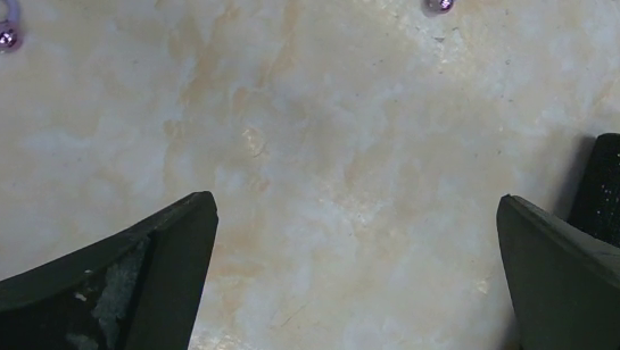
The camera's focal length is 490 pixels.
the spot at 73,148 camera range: 235 millimeters
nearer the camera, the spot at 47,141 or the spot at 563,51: The spot at 47,141
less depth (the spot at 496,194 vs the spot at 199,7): The spot at 199,7
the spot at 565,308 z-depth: 97 millimeters
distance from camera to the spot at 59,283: 85 millimeters
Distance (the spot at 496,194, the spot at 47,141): 238 millimeters
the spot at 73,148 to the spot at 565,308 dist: 215 millimeters
